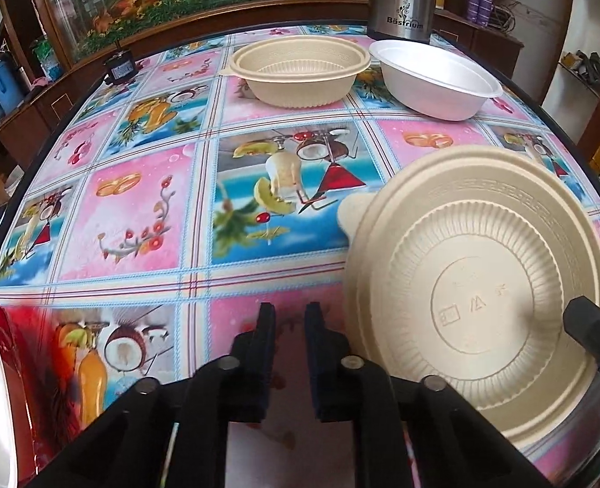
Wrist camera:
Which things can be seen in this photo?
Beige bowls or lids, a white bowl, a metallic container, a small dark cup-like object, a patterned tablecloth and a dark gripper are in view.
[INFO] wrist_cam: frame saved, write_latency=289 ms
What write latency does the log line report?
The log line reports a write latency of 289 ms.
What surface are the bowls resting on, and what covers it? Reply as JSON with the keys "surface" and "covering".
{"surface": "table", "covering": "colourful patterned tablecloth"}
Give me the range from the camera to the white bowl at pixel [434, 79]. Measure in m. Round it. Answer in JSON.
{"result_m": 0.18}
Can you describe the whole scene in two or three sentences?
A robot gripper with dark jaws reaches over a table covered in a colourful patterned tablecloth. Light-coloured bowls sit on the table, including a beige one close to the gripper on the right and others near the far edge. Behind the table there is brown wooden furniture and some household clutter.
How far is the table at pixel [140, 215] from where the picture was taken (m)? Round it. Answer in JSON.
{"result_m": 0.18}
